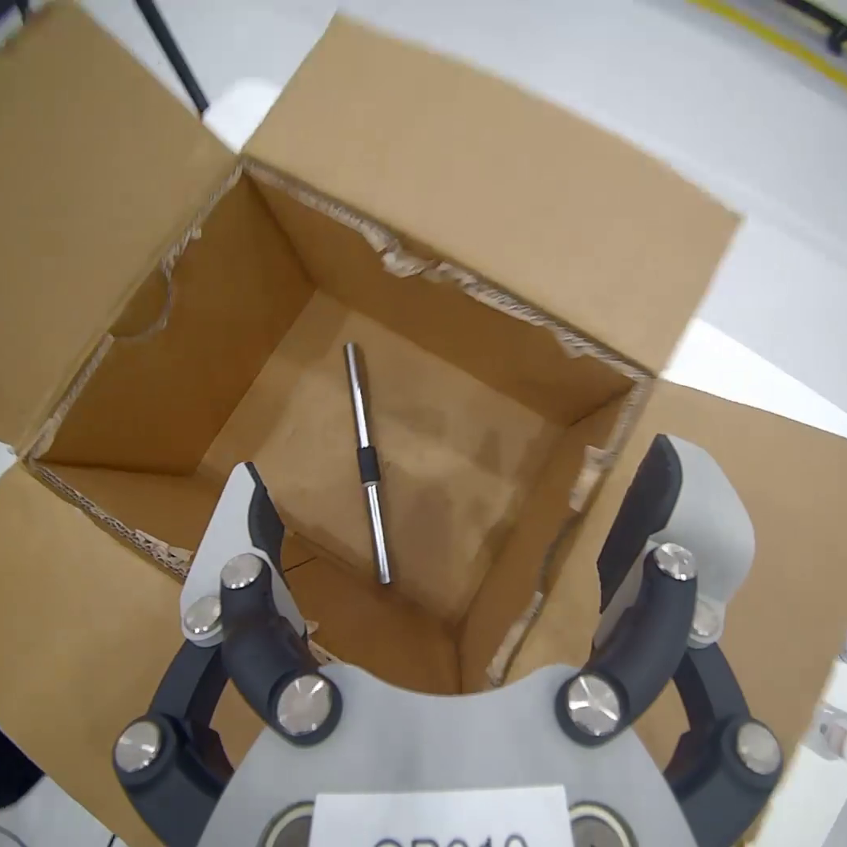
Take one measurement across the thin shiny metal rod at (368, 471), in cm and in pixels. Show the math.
Actual size: about 22.0 cm
Opposite edges: (349, 342), (386, 584)
Size in the image = sqrt((386 - 349)^2 + (584 - 342)^2) = 245 px
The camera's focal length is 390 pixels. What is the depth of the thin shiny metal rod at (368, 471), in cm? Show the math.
Distance = focal length * actual size / size in the image = 390 * 22.0 / 245 = 35.0 cm
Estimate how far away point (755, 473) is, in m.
0.186
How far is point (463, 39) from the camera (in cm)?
133.5
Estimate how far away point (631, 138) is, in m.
1.261
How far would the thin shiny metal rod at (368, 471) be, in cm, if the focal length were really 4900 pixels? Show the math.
Distance = focal length * actual size / size in the image = 4900 * 22.0 / 245 = 440.0 cm
